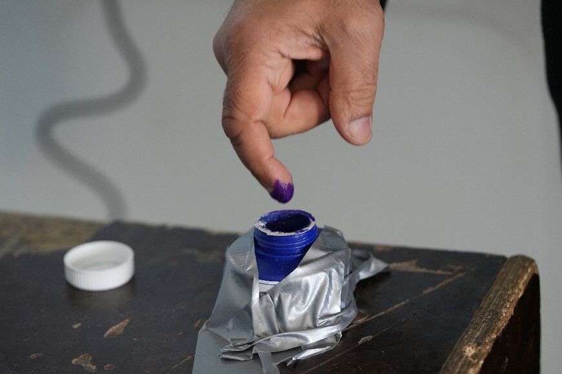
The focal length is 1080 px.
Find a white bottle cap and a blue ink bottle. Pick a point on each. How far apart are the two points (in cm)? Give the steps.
White bottle cap: pixel (99, 265), depth ≈ 60.2 cm
Blue ink bottle: pixel (281, 243), depth ≈ 50.9 cm
Difference across the image ≈ 10.3 cm
Depth difference = 60.2 − 50.9 = 9.3 cm
Total distance = √(difference across the image² + depth difference²) = √(10.3² + 9.3²) = 13.9 cm
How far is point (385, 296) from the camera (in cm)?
55.4
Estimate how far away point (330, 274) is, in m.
0.512
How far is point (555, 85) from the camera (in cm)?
62.6
